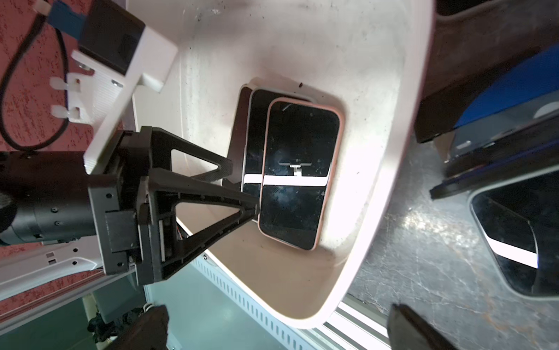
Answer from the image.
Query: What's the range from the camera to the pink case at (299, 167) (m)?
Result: 0.242m
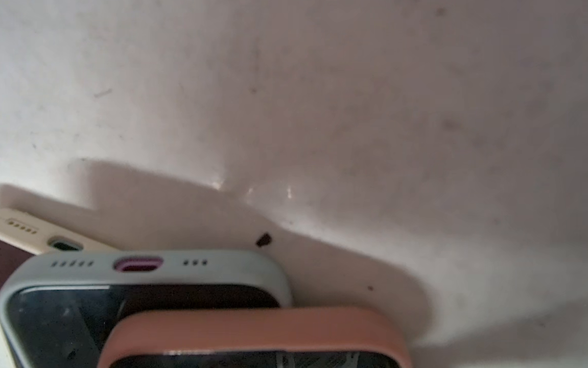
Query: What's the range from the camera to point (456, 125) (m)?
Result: 0.066m
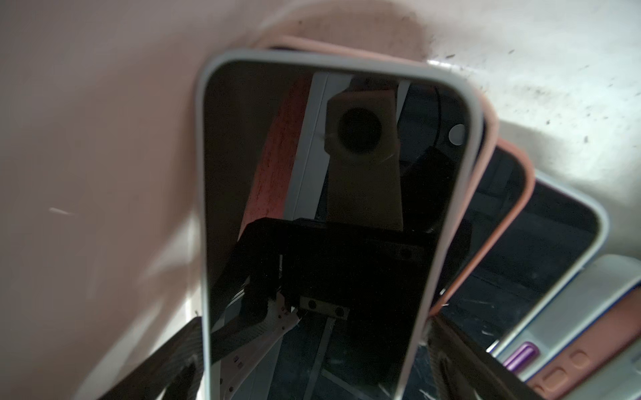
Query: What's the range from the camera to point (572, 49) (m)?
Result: 0.071m
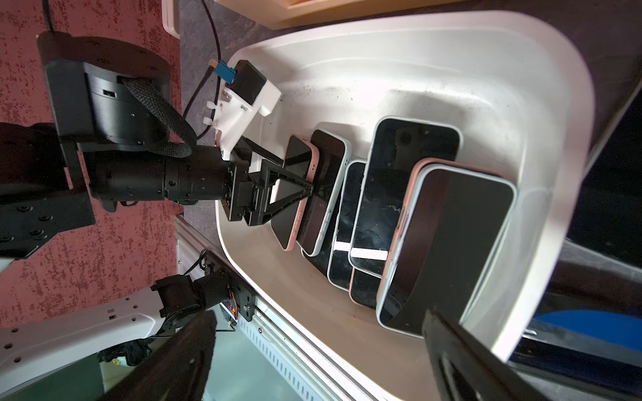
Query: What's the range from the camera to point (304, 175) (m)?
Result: 0.298m
